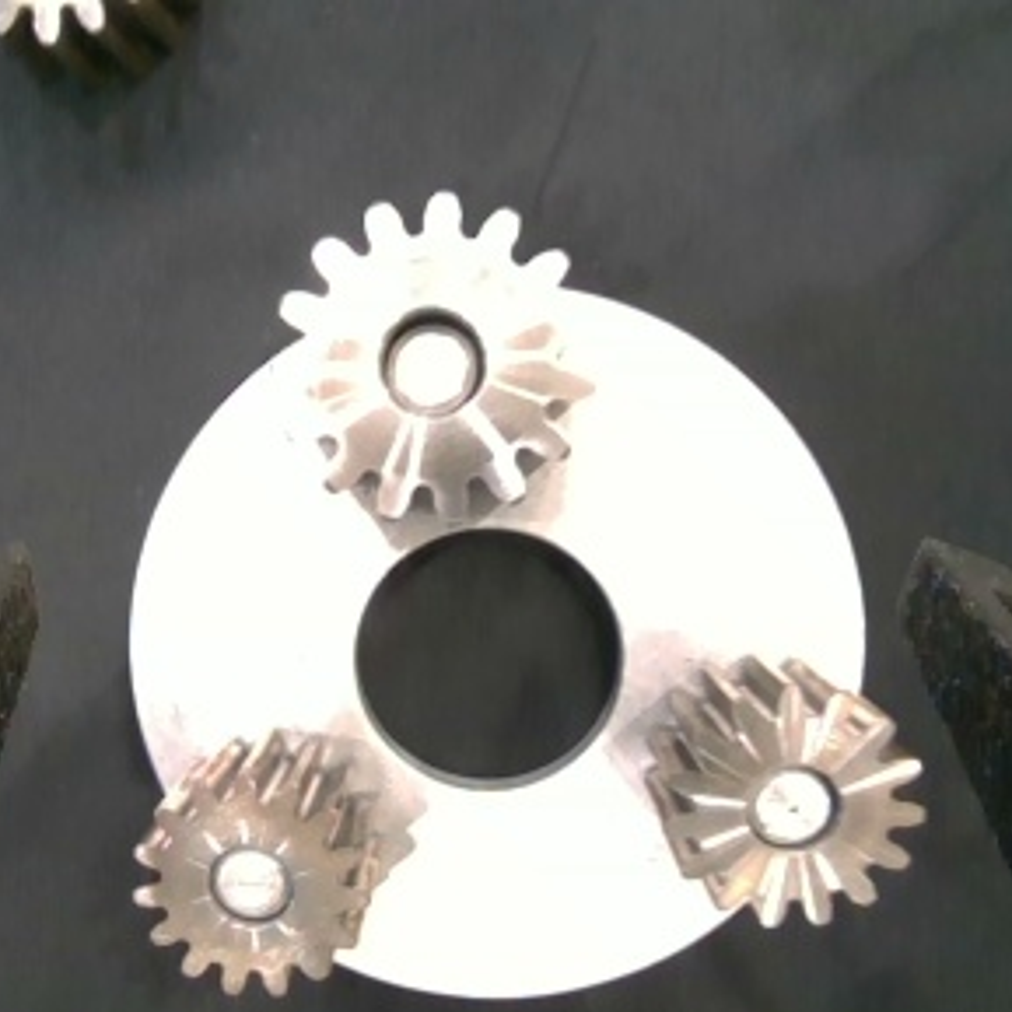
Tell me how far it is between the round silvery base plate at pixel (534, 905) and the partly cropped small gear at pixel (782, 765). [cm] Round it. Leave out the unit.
6
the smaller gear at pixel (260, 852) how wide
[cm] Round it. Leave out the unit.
4
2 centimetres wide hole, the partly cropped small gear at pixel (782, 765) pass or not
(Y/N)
N
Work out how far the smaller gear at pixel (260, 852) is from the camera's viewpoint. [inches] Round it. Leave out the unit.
8
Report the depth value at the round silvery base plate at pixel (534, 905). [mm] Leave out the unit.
219
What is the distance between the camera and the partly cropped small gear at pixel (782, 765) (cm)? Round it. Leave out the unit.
18
